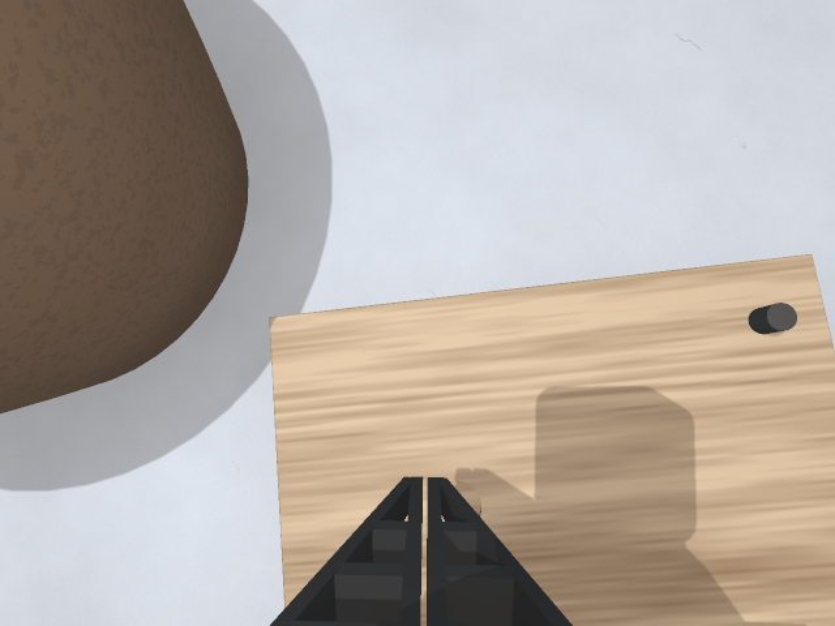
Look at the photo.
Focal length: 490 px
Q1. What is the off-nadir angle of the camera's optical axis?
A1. about 10°

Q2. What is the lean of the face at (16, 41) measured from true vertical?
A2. about 3°

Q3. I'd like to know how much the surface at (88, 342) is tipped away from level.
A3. about 80°

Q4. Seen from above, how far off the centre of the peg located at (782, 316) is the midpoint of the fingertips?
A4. about 12 cm

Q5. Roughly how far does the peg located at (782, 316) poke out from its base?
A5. about 1 cm

